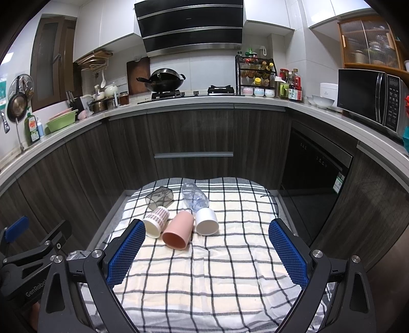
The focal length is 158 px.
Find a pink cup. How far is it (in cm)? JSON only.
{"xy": [179, 232], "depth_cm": 39.8}
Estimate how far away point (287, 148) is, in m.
1.040
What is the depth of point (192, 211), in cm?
56.7
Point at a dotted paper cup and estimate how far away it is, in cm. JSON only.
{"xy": [156, 221], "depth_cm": 44.1}
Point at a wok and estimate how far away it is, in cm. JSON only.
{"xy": [165, 82], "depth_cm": 103.4}
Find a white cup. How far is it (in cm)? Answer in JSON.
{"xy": [206, 221], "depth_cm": 43.8}
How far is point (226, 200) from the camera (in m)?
0.608
